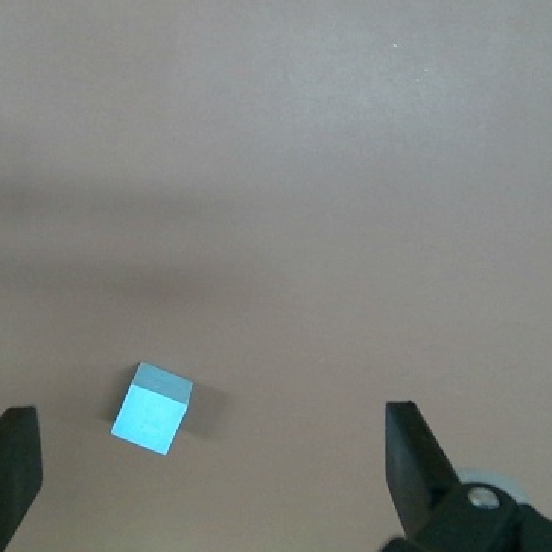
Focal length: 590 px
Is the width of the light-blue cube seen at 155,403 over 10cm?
no
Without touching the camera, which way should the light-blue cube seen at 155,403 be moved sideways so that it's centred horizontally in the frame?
right
